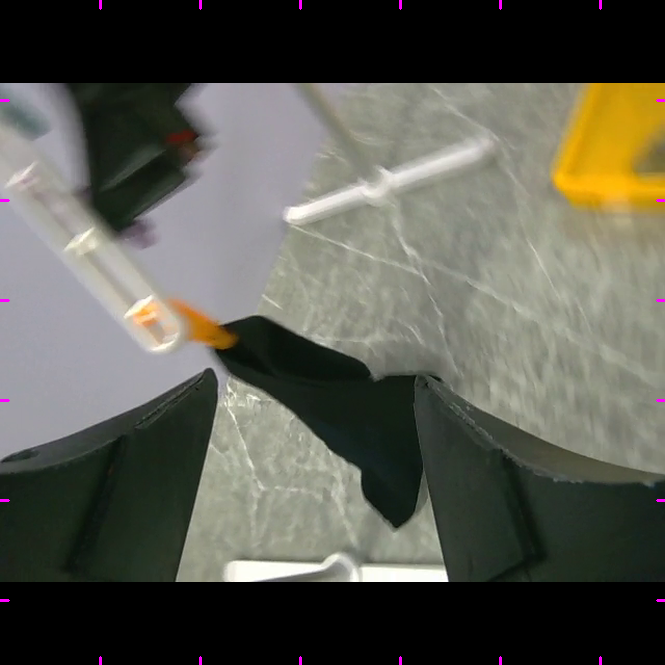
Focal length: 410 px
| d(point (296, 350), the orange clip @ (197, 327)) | 96mm |
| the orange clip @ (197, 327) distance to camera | 260mm |
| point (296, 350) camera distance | 335mm |
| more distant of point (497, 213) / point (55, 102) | point (497, 213) |
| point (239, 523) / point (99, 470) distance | 613mm |
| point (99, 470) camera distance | 76mm |
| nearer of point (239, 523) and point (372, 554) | point (372, 554) |
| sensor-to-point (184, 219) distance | 626mm |
